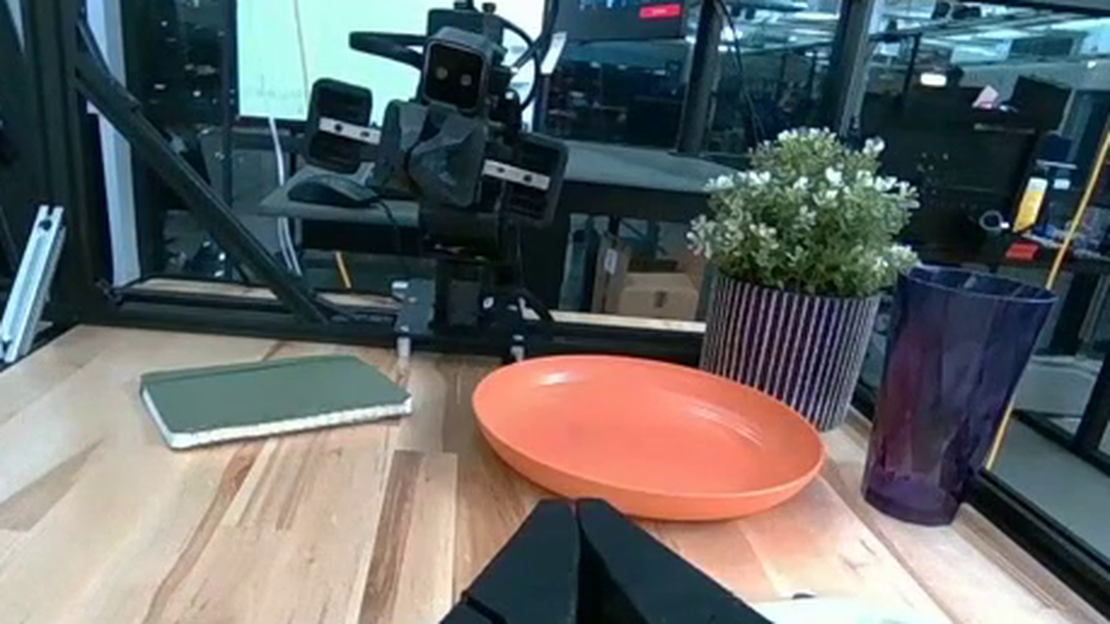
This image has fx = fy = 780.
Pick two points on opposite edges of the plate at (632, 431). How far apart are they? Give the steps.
Actual span ≈ 24.3 cm
Edges: (476, 415), (819, 464)
Apparent span = √((819 - 476)² + (464 - 415)²) = 346 px
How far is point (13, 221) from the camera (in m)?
2.793
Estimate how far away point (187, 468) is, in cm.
49.6
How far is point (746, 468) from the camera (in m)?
0.574
